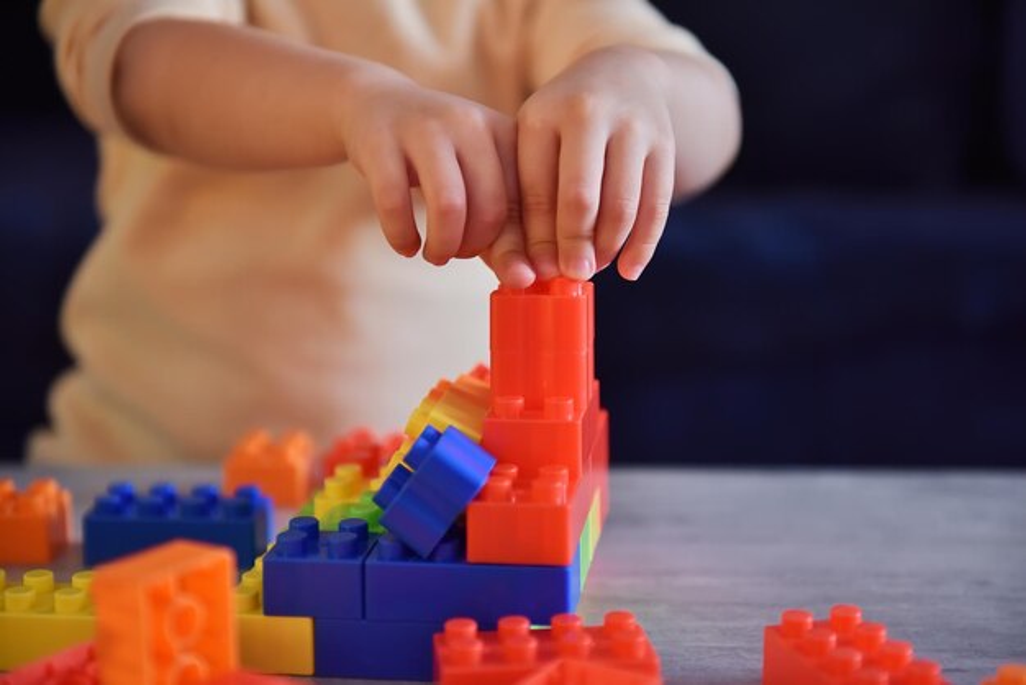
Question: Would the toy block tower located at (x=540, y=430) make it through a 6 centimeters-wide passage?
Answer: Yes.

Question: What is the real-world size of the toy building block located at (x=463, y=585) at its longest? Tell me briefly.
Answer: Around 6.5 centimeters long.

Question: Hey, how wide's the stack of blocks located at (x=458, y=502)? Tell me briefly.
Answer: About 8.6 centimeters, judging by the image.

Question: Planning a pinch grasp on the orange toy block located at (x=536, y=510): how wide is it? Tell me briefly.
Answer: 3.6 centimeters

